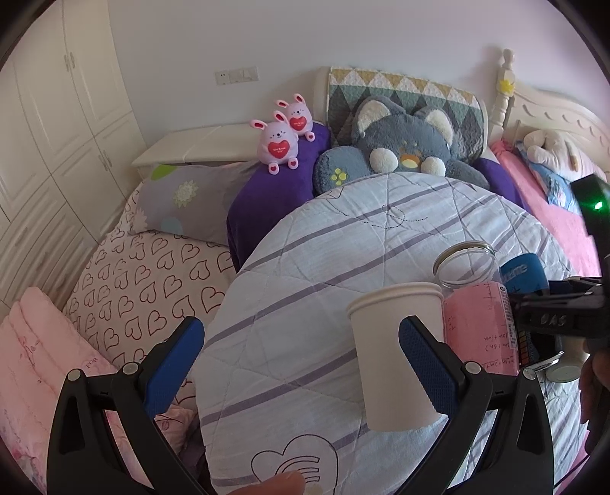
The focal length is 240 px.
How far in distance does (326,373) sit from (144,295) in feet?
2.67

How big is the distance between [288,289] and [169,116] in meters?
1.61

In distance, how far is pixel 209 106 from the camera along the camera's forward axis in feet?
3.69

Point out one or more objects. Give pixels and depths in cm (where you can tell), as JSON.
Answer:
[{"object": "white paper cup", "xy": [397, 357], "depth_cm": 11.9}, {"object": "striped quilt", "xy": [305, 266], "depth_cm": 23.2}, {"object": "folded pink blanket", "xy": [34, 361]}, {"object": "grey plush cat", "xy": [400, 148], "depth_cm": 68.1}]

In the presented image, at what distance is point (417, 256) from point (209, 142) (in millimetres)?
1168

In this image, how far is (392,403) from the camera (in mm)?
110

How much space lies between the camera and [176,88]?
1.04 m

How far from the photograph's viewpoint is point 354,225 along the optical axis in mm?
265

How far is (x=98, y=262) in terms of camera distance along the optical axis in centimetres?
83.6

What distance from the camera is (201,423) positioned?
147 mm

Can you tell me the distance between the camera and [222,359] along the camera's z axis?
0.18m

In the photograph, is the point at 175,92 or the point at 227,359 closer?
the point at 227,359

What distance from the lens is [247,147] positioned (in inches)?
37.98

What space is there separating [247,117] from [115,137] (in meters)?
1.01

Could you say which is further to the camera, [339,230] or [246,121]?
[246,121]

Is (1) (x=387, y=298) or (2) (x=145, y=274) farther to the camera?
(2) (x=145, y=274)

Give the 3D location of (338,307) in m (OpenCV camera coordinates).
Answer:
(0.034, 0.050, 0.201)

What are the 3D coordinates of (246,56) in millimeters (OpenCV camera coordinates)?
(-265, -973, 850)
